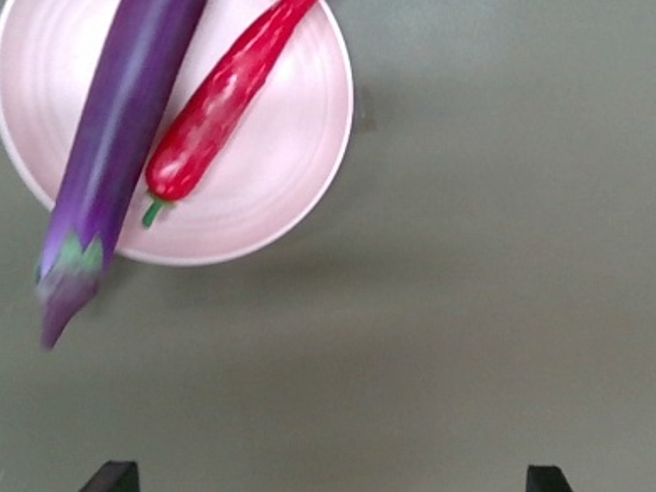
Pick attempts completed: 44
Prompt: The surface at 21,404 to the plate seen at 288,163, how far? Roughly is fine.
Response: 246 millimetres

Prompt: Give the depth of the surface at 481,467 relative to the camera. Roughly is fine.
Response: 495 millimetres

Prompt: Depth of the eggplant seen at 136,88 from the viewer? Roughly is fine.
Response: 350 millimetres

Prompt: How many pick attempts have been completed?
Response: 44 pick attempts

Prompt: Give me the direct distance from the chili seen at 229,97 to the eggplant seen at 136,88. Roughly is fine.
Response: 53 millimetres

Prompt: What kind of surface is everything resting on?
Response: Everything is resting on a plain, greyish flat surface.

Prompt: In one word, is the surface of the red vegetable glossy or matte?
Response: Glossy

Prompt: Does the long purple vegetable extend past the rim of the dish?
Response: Yes, its stem end hangs over the rim.

